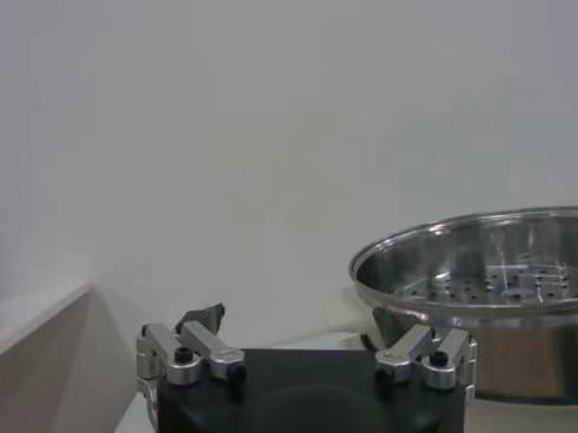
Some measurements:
the point at column 571, row 411 to the point at column 376, row 133 dist (meters)	0.542
deeper of the point at column 5, row 281 and the point at column 33, row 328	point at column 5, row 281
depth reading for the point at column 241, row 324 (meters)	0.745
the point at column 160, row 60 vs the point at column 571, row 411 farther	point at column 160, row 60
